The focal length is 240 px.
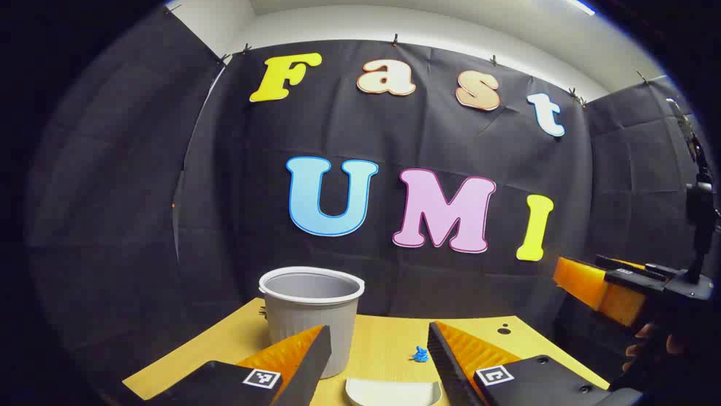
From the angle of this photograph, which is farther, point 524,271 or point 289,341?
point 524,271

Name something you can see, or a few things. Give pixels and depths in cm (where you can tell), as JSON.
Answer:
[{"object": "dustpan", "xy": [394, 399]}, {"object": "garbage bin", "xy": [311, 317], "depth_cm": 31.2}, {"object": "yellow wooden desktop", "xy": [197, 359]}]

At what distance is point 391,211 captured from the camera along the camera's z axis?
677 mm

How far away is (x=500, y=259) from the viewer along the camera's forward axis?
632 mm

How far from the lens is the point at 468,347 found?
0.271 feet

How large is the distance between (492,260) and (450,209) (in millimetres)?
235

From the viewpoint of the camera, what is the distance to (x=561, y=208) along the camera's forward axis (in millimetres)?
633

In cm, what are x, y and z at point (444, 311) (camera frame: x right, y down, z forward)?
(26.0, 38.1, 62.0)

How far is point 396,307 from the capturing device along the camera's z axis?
63.2 cm

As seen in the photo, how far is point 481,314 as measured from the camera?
0.611 meters

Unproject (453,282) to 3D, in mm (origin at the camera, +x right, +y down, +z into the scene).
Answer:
(282, 271, 632)

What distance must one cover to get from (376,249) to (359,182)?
231 millimetres

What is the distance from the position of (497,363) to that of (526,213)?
77.7 centimetres

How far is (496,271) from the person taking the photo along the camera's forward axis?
62.8 centimetres

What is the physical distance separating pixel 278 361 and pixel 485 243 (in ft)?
2.328

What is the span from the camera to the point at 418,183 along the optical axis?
0.676 metres

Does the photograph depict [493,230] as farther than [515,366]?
Yes
